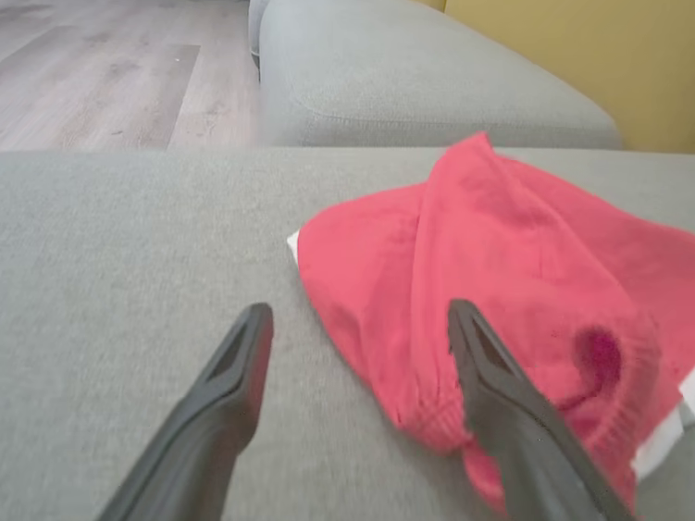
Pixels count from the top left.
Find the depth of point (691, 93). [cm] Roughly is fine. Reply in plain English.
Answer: The camera is separated from point (691, 93) by 67 cm.
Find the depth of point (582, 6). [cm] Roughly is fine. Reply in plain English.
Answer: The camera is separated from point (582, 6) by 89 cm.
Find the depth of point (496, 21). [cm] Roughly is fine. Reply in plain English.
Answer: The camera is separated from point (496, 21) by 122 cm.
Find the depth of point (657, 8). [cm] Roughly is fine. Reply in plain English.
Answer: The camera is separated from point (657, 8) by 72 cm.
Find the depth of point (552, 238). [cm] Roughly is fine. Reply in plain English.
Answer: The camera is separated from point (552, 238) by 22 cm.
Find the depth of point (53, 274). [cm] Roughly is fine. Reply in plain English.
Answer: The camera is separated from point (53, 274) by 26 cm.
